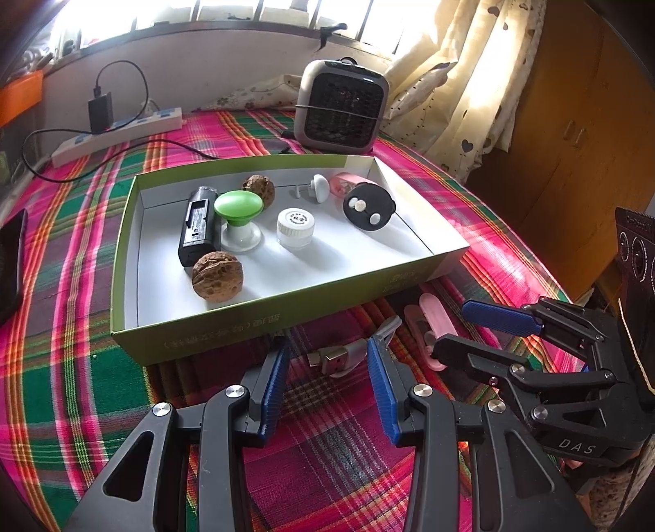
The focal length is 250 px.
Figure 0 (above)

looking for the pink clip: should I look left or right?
right
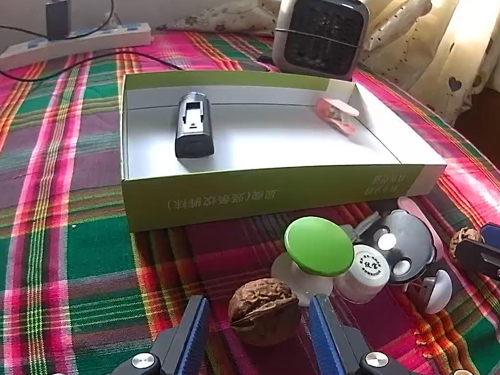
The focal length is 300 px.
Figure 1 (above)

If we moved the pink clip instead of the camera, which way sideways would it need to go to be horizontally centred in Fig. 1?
left
